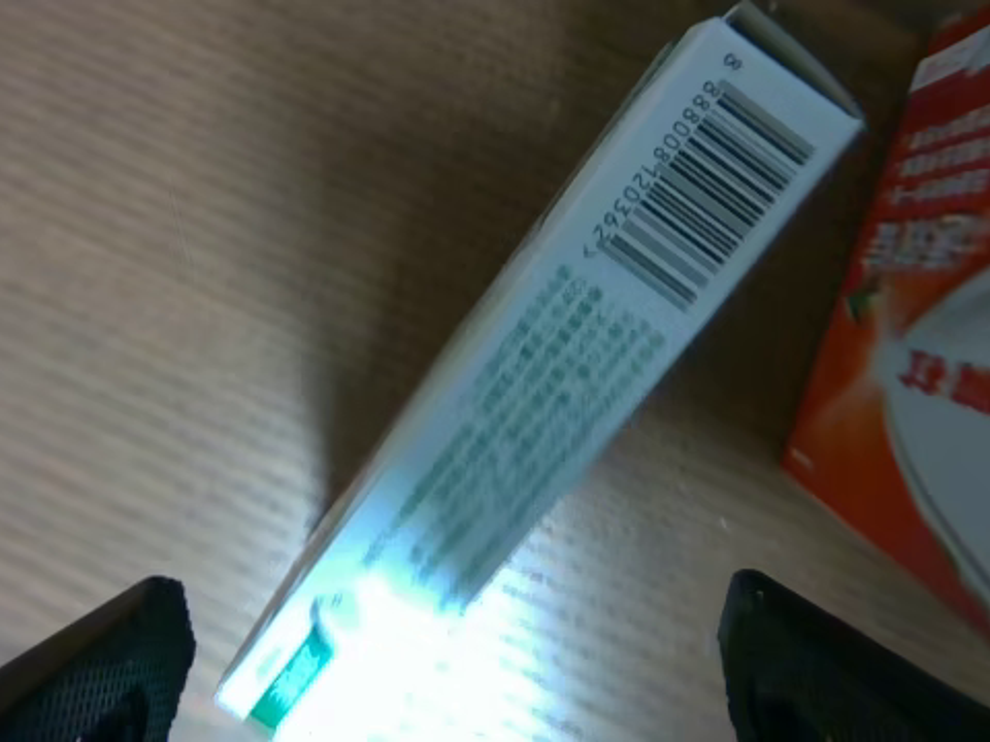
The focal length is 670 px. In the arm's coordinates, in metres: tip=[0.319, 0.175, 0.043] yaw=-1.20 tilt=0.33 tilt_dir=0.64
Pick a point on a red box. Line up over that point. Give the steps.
Red box: at (939, 450)
Going straight down, the gripper lands at: (434, 603)
Error right in the image: about 0.069 m
Error up in the image: about 0.024 m
Image right, in the arm's axes = (cos(yaw), sin(yaw)) = (cos(-1.20), sin(-1.20)) = (0.362, -0.932)
Image up, in the arm's axes = (-sin(yaw), cos(yaw)) = (0.932, 0.362)
Move = error right * image right + error up * image up = 0.069 * (0.362, -0.932) + 0.024 * (0.932, 0.362) = (0.047, -0.056) m
New position = tip + move = (0.319, 0.175) + (0.047, -0.056) = (0.366, 0.119) m
Length of the move = sqrt(0.047^2 + (-0.056)^2) = 0.073 m
Lined up already (within 0.02 m)? 0.073 >= 0.02, so no
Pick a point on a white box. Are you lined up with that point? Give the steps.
White box: at (733, 126)
Going straight down, the gripper lands at: (434, 603)
Error right in the image: about 0.037 m
Error up in the image: about 0.065 m
Image right, in the arm's axes = (cos(yaw), sin(yaw)) = (cos(-1.20), sin(-1.20)) = (0.362, -0.932)
Image up, in the arm's axes = (-sin(yaw), cos(yaw)) = (0.932, 0.362)
Move = error right * image right + error up * image up = 0.037 * (0.362, -0.932) + 0.065 * (0.932, 0.362) = (0.074, -0.011) m
New position = tip + move = (0.319, 0.175) + (0.074, -0.011) = (0.393, 0.164) m
Length of the move = sqrt(0.074^2 + (-0.011)^2) = 0.075 m
Lined up (within 0.02 m)? 0.075 >= 0.02, so no
